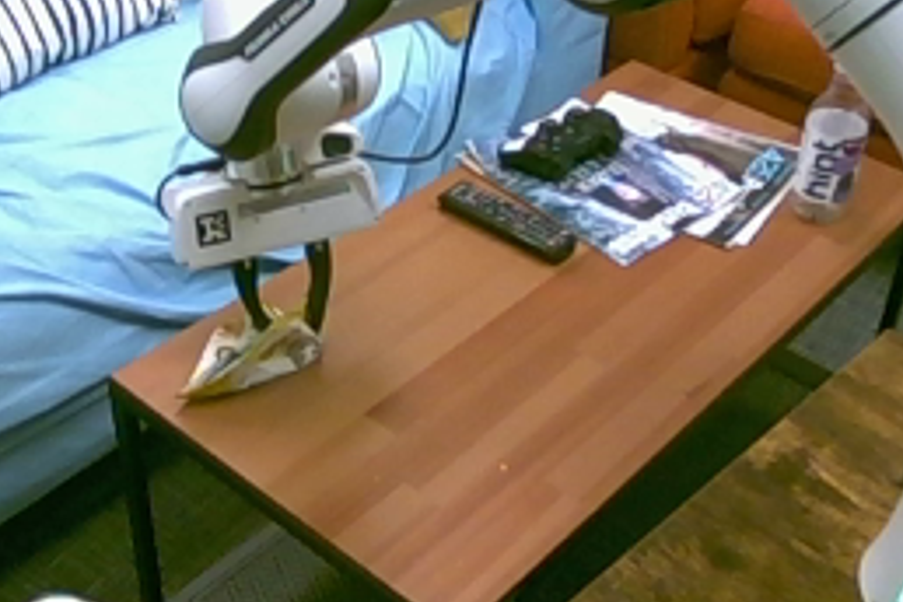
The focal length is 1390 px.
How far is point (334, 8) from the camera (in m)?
1.016
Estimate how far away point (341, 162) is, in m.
1.284
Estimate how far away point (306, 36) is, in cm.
103.8
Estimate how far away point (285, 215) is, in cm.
128.8
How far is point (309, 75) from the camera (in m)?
1.057
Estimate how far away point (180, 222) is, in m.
1.254
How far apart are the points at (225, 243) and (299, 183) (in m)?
0.087
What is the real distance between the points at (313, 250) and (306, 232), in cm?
2.4
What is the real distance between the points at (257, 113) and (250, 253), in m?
0.233
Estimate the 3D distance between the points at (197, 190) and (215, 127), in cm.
15.6
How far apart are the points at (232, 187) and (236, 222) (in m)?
0.033
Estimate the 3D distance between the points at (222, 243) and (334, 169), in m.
0.123
